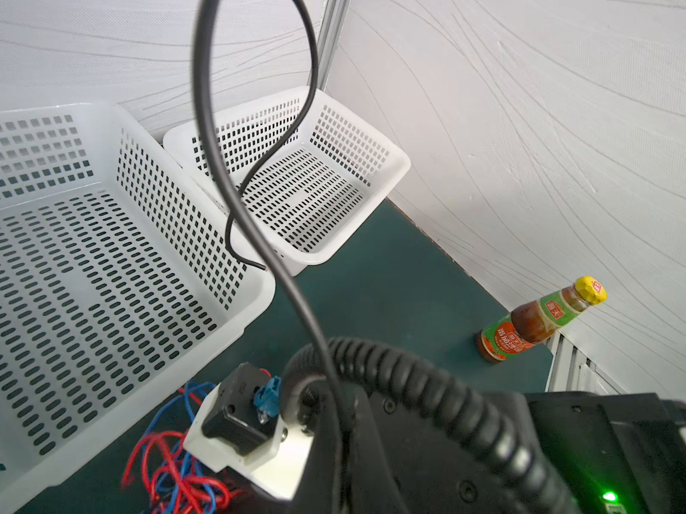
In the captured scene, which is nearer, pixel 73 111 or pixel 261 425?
pixel 261 425

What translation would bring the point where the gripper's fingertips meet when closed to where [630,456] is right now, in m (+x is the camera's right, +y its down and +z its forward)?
(0.139, 0.042, 0.047)

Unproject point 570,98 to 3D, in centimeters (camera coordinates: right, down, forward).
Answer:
(33.8, -22.1, 42.2)

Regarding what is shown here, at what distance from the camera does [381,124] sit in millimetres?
632

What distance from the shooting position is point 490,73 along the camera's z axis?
469mm

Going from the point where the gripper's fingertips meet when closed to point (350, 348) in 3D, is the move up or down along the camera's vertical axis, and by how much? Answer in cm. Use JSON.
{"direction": "up", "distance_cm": 2.5}

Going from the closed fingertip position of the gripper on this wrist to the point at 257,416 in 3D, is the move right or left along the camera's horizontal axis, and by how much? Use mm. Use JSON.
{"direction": "left", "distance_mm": 46}

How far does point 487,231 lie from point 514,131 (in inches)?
7.19

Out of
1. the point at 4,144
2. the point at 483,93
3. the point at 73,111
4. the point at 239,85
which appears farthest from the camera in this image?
the point at 239,85

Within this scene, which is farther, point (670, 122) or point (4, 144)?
point (670, 122)

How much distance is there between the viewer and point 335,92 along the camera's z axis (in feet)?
2.213

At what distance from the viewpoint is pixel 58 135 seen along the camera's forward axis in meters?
0.347

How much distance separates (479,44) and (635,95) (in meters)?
0.225

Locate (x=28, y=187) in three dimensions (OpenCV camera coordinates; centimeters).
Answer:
(-38.6, -8.0, 34.7)

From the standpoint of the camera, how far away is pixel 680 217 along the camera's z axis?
0.405 metres

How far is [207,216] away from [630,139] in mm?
575

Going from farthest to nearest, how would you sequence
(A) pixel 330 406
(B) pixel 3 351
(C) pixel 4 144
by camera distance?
(C) pixel 4 144 → (B) pixel 3 351 → (A) pixel 330 406

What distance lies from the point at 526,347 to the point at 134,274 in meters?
0.540

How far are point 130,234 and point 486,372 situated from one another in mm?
554

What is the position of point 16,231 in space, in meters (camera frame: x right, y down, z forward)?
(-0.378, -0.027, 0.328)

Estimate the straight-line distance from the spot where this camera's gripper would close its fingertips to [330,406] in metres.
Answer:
0.011

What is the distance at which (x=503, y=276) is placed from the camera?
60.6 centimetres

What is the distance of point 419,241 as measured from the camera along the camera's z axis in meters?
0.585

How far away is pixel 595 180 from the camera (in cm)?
44.6

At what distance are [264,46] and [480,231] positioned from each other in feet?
1.772

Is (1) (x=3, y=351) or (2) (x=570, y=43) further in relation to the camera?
(2) (x=570, y=43)

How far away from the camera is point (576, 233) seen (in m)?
0.493
